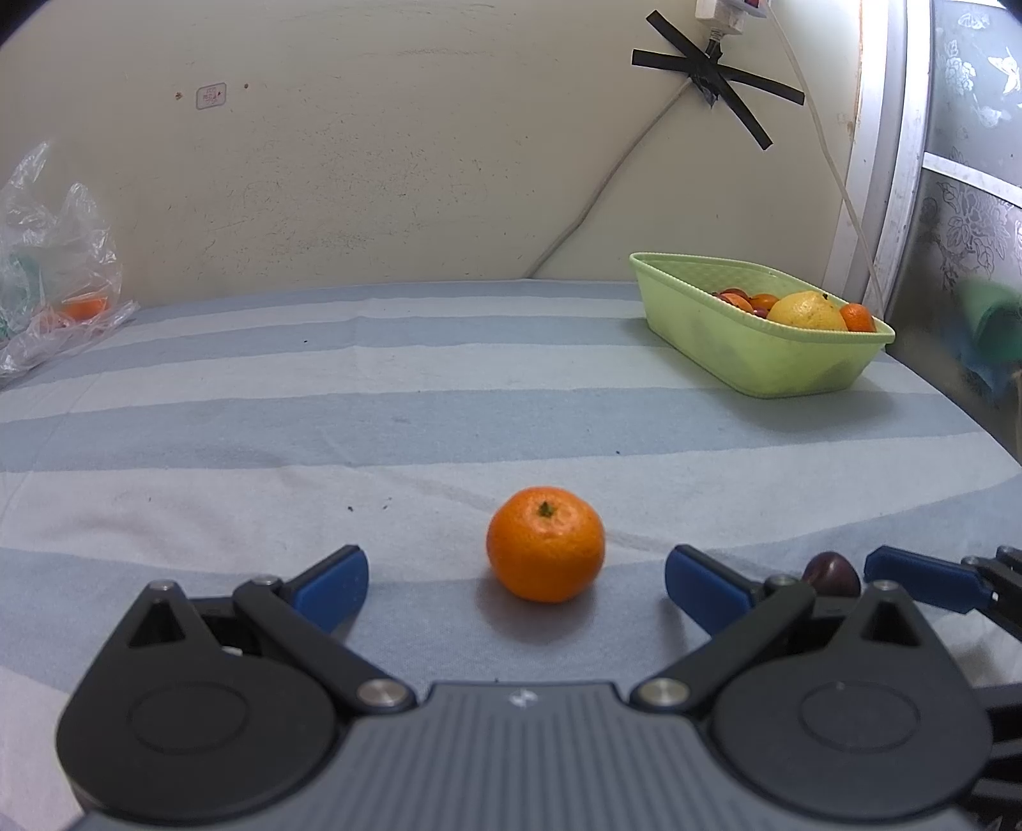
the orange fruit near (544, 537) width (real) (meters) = 0.036
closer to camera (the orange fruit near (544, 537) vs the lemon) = orange fruit
